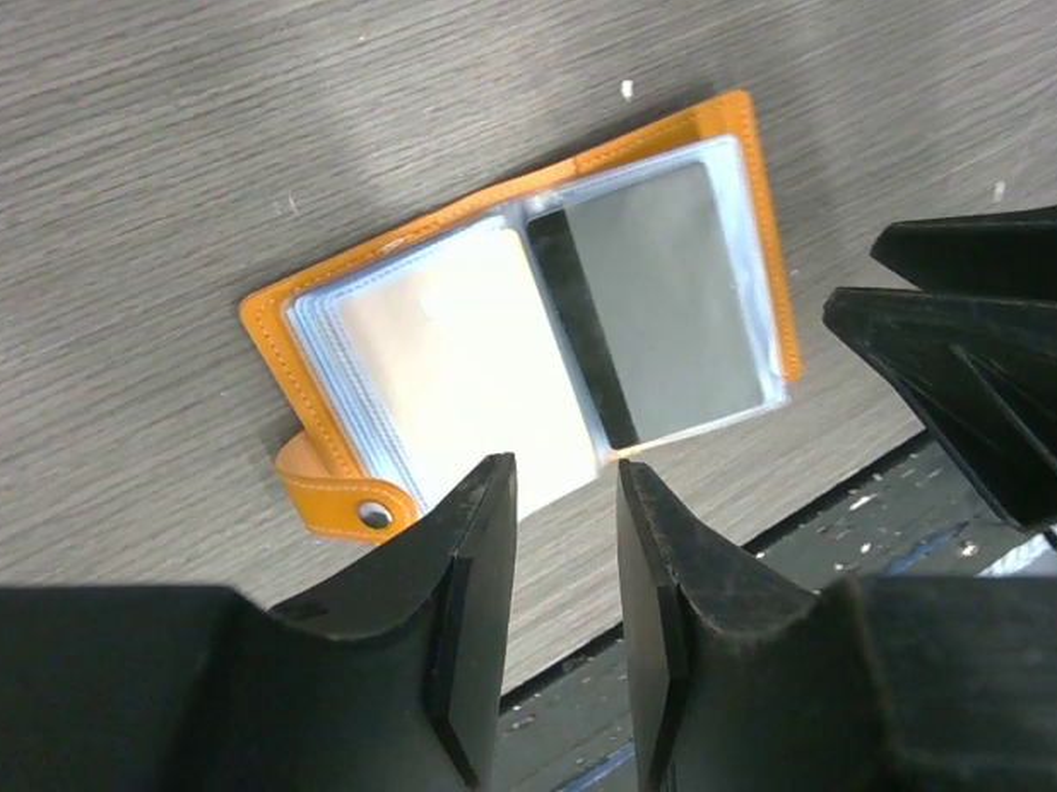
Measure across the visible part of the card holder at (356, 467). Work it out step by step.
Real span ≈ 9.8 cm
Edges: (477, 194), (591, 478)
Apparent span = √((591 − 477)² + (478 − 194)²) = 306 px
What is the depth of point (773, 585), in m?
0.083
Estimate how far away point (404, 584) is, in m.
0.083
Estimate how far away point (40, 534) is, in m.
0.191
